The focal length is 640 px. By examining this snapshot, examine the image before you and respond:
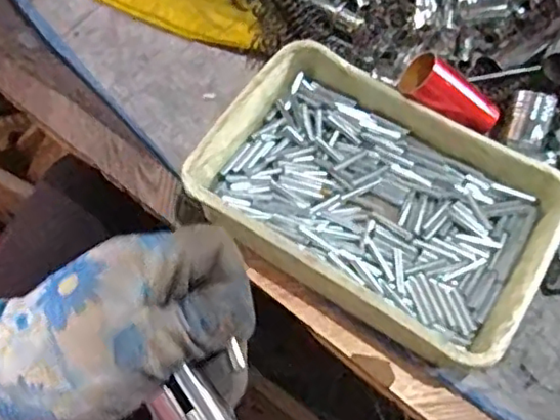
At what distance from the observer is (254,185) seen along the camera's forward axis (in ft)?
1.323

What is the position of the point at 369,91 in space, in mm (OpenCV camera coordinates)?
(57, -76, 416)

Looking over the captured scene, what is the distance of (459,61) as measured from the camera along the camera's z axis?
0.464 metres

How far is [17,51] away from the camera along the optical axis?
45.1 centimetres

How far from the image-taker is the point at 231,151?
0.403 meters

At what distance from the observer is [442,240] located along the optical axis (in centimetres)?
39.9

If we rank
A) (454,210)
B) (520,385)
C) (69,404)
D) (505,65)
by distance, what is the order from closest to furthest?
(69,404) → (520,385) → (454,210) → (505,65)

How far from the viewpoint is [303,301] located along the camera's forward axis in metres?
0.388

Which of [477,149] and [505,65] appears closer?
[477,149]

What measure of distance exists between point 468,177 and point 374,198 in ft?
0.203

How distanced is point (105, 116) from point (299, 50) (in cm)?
13.8

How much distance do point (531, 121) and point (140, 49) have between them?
0.272 meters

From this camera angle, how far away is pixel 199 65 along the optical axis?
0.455 metres

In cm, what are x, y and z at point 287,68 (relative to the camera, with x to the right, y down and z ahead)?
(0.5, -9.3, 42.0)

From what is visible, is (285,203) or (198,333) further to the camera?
(285,203)

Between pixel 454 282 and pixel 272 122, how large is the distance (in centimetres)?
15.3

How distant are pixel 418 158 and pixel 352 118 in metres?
0.051

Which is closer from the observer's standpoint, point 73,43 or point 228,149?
point 228,149

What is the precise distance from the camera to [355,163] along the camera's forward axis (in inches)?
16.39

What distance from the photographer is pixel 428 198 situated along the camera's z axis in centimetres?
41.1

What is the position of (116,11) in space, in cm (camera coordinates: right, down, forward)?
(-12.3, -14.9, 47.7)

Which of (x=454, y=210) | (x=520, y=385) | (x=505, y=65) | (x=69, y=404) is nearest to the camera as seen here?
(x=69, y=404)

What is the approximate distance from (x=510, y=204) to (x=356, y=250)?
0.101 metres
